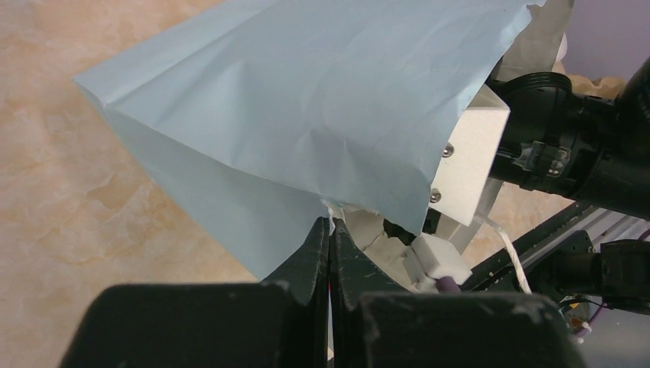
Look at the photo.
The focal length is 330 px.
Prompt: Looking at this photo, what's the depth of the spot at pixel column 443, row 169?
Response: Roughly 12.5 cm

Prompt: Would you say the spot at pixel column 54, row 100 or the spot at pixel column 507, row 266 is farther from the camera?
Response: The spot at pixel column 507, row 266

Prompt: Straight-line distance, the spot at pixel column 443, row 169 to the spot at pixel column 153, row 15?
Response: Roughly 36.5 cm

